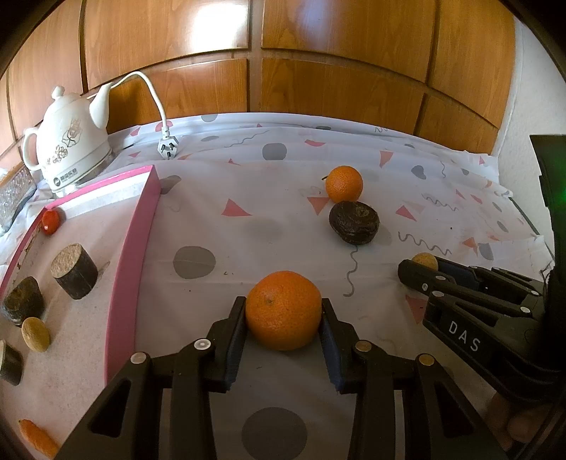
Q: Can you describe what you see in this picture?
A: A black gripper is in front of a round orange fruit on a table with a patterned cloth, with a pink-rimmed tray of small objects on the left, a white kettle behind it, and another gripper on the right.
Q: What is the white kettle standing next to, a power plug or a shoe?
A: A power plug.
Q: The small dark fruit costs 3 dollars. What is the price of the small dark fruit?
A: 3 dollars.
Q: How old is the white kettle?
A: I can't tell from the photo.
Q: Estimate depth: the pink-rimmed tray seen at column 124, row 283. A rough figure will do. Reply in plain English.
A: The pink-rimmed tray seen at column 124, row 283 has a depth from the camera of 0.10 m.
